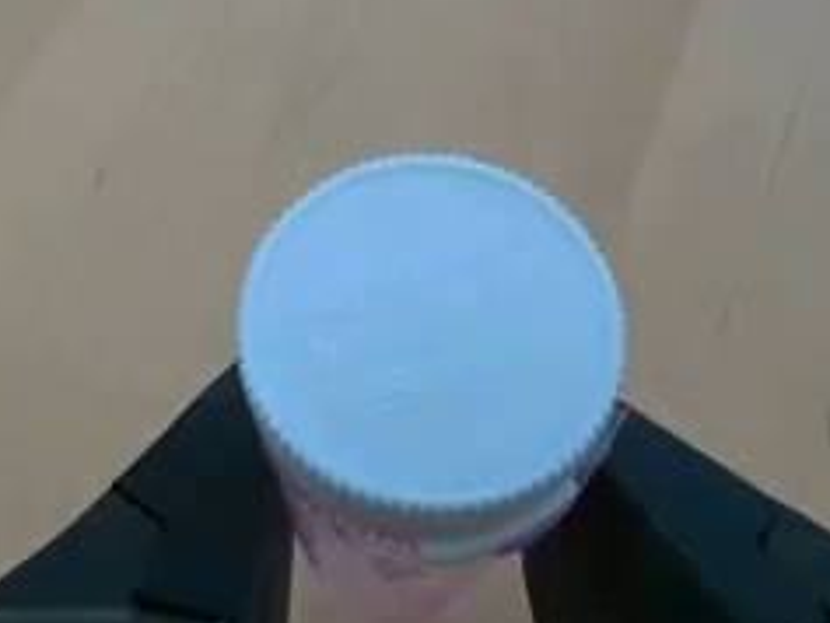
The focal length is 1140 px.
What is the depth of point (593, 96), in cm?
16.9
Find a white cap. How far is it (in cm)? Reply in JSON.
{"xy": [429, 302], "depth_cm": 7.9}
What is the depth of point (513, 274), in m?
0.08
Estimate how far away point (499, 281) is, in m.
0.08
